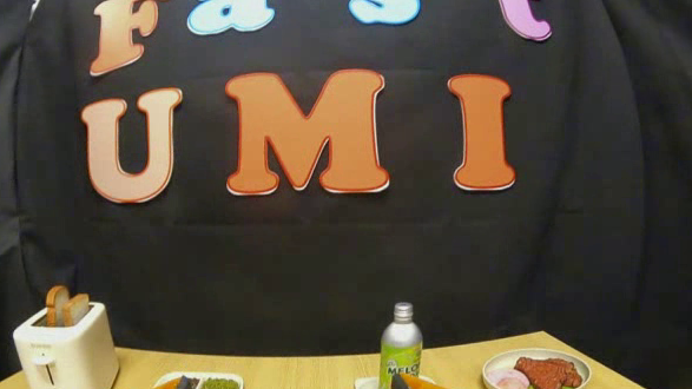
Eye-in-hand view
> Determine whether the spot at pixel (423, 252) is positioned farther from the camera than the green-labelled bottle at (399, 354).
Yes
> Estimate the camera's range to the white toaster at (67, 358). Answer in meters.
Approximately 0.397 meters
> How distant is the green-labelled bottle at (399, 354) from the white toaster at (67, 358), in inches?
Approximately 19.0 inches
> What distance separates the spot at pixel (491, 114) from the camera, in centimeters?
Approximately 84.9 centimeters
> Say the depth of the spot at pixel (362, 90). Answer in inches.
Approximately 33.0 inches
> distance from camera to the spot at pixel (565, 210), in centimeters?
Approximately 85.1 centimeters
